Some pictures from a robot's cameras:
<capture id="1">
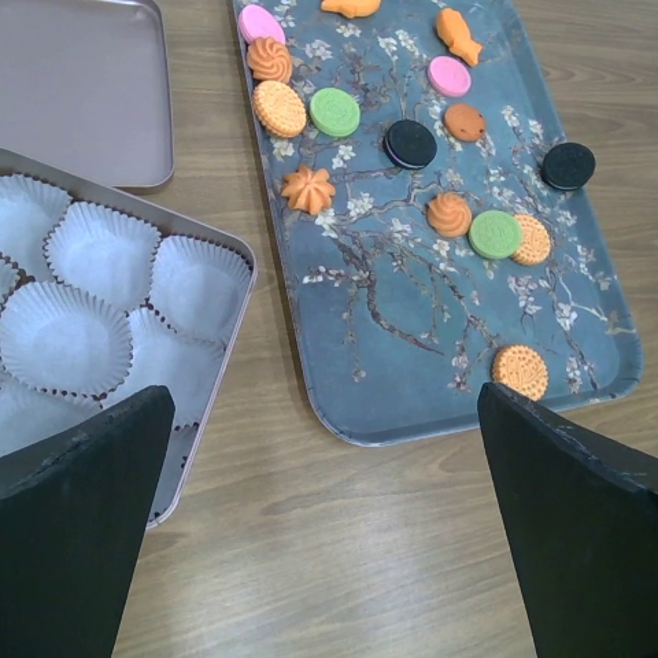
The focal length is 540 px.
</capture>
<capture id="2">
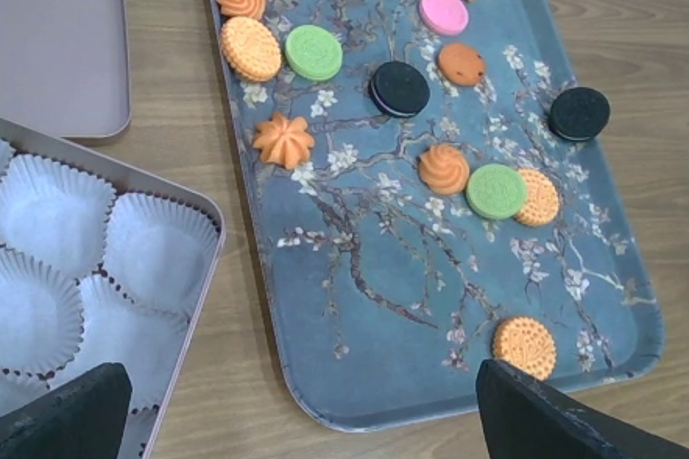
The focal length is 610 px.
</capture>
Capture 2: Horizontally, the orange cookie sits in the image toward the right.
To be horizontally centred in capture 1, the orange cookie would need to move left.
